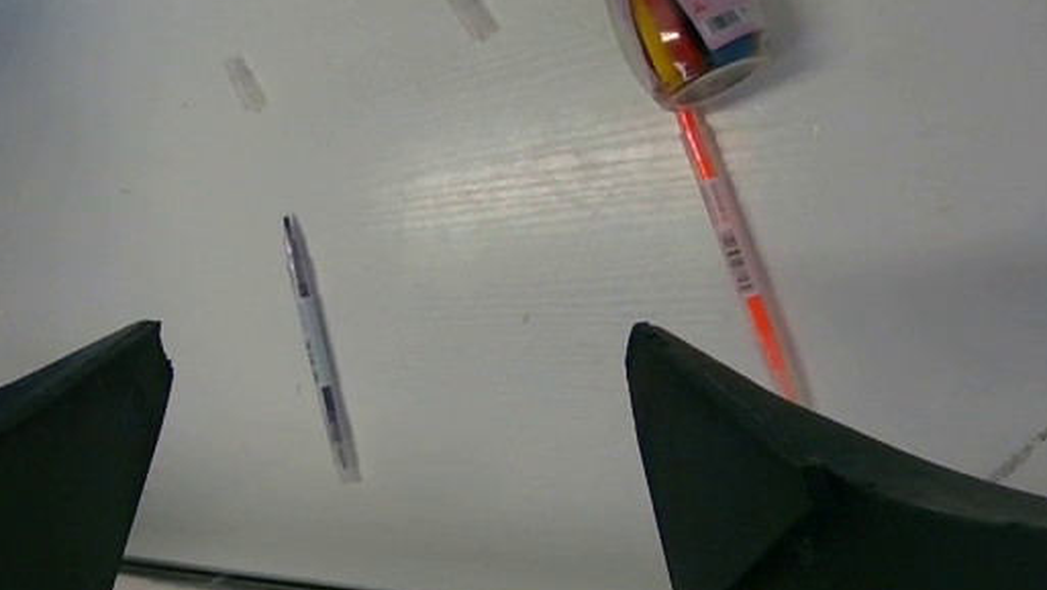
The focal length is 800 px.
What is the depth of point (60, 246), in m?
0.548
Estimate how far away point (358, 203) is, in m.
0.410
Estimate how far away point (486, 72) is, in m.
0.366
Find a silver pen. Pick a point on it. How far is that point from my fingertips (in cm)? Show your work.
Where the fingertips would meet: pixel (394, 342), depth ≈ 14.9 cm
Silver pen: pixel (296, 256), depth ≈ 43.3 cm
Ahead = object depth - fingertip depth = 43.3 - 14.9 = 28.4 cm
Right of the fingertips ≈ -6.4 cm
Down from the fingertips ≈ -1.0 cm
Distance = sqrt(ahead^2 + right^2 + down^2) = sqrt(28.4^2 + (-6.4)^2 + (-1.0)^2) = 29.1 cm
